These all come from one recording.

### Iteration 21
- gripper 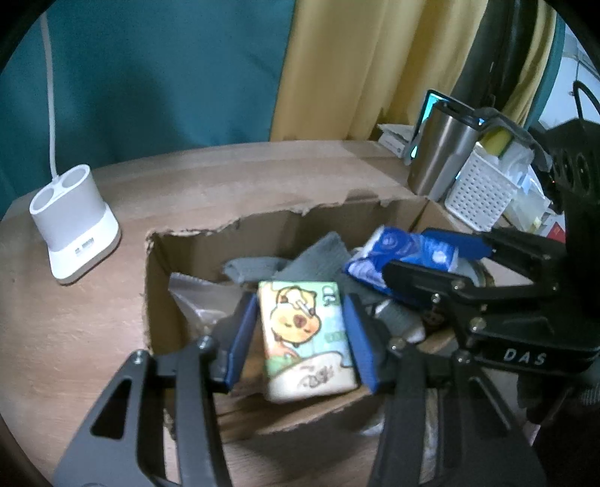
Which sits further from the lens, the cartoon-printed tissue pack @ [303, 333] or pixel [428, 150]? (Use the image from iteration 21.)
Pixel [428, 150]
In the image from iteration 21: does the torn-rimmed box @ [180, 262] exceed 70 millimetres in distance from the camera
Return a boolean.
True

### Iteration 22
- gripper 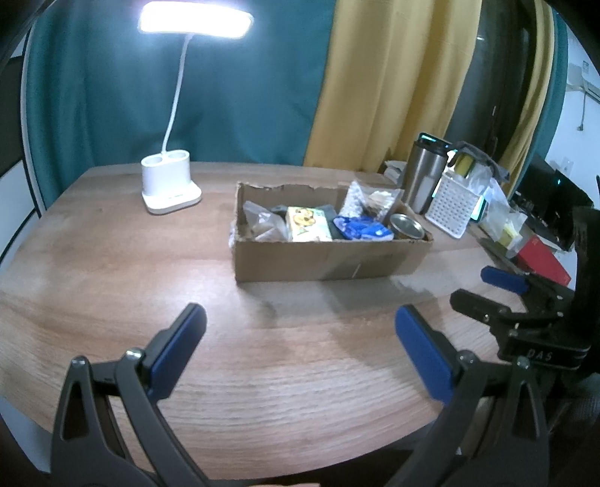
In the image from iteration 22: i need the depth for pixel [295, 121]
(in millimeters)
493 millimetres
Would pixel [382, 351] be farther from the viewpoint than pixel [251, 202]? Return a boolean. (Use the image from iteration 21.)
False
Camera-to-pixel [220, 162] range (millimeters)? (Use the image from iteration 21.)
324 millimetres
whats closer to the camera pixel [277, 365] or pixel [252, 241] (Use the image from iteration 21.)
Pixel [277, 365]
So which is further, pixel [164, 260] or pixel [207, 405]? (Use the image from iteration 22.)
Pixel [164, 260]
